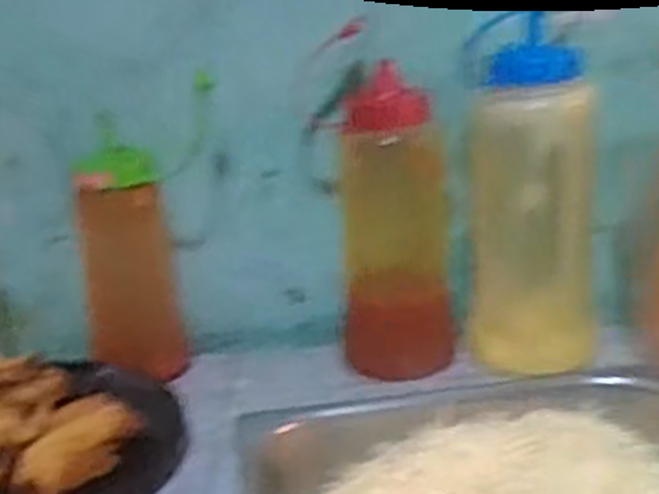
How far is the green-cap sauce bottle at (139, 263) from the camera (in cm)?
75.9
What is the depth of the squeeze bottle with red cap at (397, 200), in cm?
73.9
